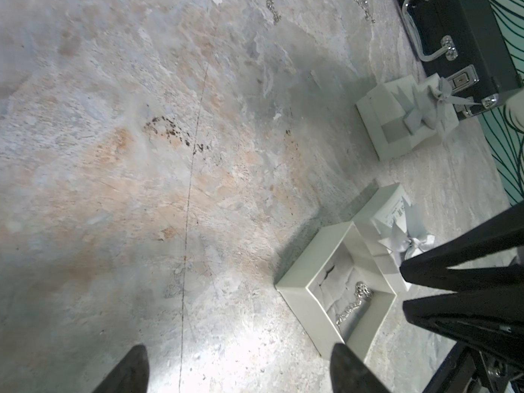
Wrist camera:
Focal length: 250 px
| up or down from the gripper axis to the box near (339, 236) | down |
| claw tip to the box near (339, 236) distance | 5.4 in |
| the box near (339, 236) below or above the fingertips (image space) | above |
